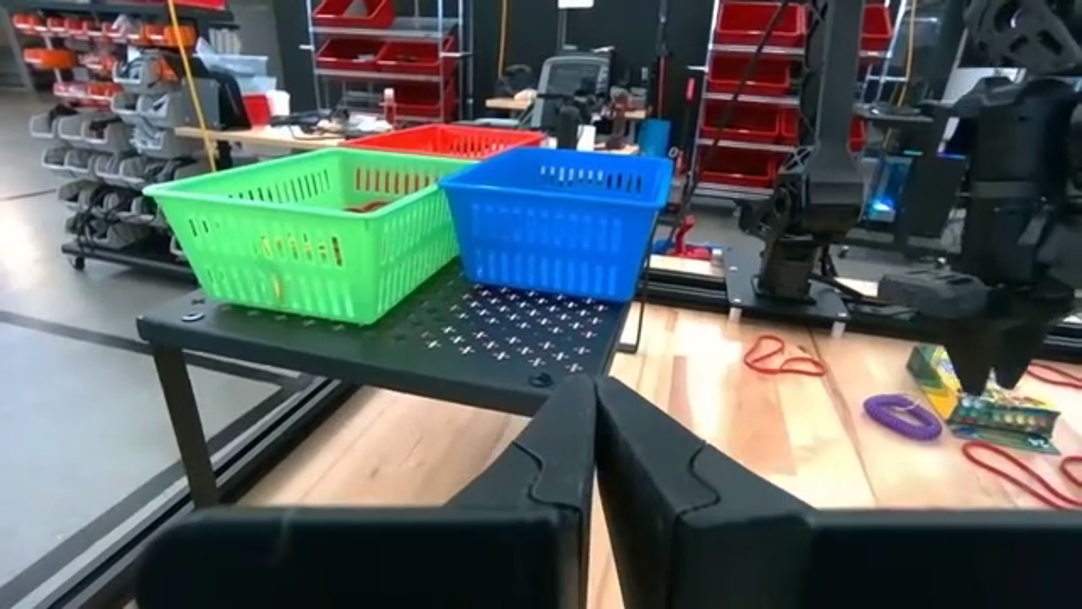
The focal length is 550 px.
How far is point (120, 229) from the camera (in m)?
2.634
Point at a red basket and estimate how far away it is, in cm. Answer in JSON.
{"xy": [467, 137], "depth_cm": 50.3}
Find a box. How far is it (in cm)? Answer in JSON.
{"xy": [1005, 411], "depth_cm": 42.6}
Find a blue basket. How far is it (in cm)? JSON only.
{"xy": [553, 208], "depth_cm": 26.1}
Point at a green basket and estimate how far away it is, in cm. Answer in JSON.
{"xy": [288, 254], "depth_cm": 23.4}
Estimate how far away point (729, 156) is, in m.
4.175
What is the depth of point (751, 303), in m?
0.596
